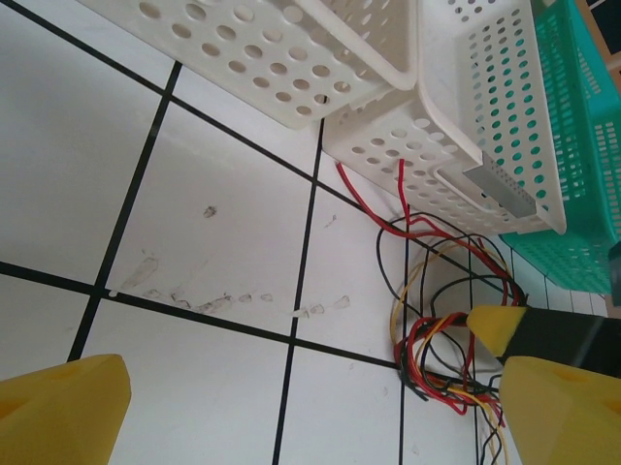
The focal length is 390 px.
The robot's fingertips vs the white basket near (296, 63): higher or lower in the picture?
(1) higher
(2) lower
2
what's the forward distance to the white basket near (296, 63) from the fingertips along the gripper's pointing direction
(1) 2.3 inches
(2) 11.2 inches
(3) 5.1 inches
3
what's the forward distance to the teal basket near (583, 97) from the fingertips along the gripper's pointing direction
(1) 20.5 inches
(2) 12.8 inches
2
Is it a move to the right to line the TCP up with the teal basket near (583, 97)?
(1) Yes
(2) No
1
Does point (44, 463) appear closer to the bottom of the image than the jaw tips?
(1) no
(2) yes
2
